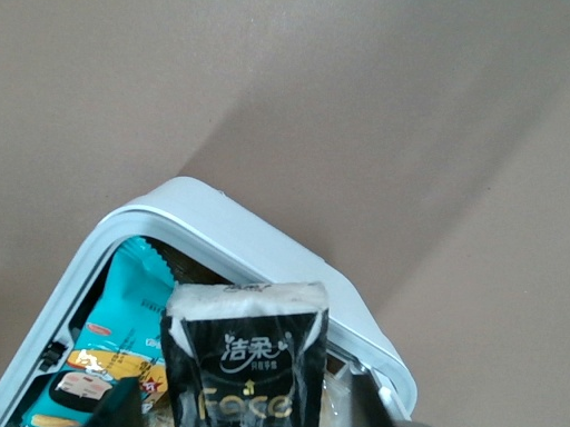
Query: please estimate depth for pixel (x=119, y=423)
Result: roughly 12.8 cm
Query: Between pixel (x=231, y=181) and the black packet near (x=246, y=386), how far is it?
Result: roughly 14.8 cm
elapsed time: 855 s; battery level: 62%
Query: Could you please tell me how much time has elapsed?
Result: The elapsed time is 855 s.
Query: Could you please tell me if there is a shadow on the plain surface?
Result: Yes, there is.
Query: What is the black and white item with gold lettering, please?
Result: A pack of tissues.
Query: Estimate the depth separation of pixel (x=231, y=181) relative to the black packet near (x=246, y=386).
Result: roughly 12.7 cm
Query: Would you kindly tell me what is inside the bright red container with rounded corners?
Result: The container with rounded corners is actually white, and it holds some packets.
